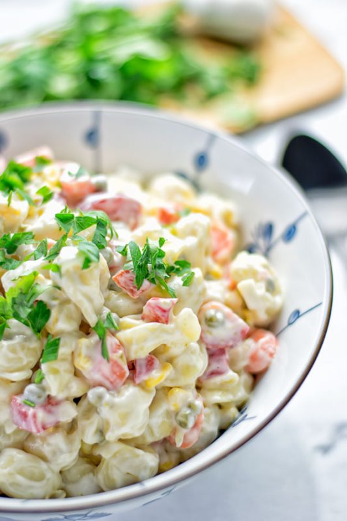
Given the wooden cutting board and the diced red pepper at (115, 208), return the one closer to the camera.
The diced red pepper.
Actual length of the chopped parsley at (154, 265), please. Give it in mm.
About 31 mm.
camera to the chopped parsley at (154, 265) distance pls
Give it in mm.
About 368 mm.
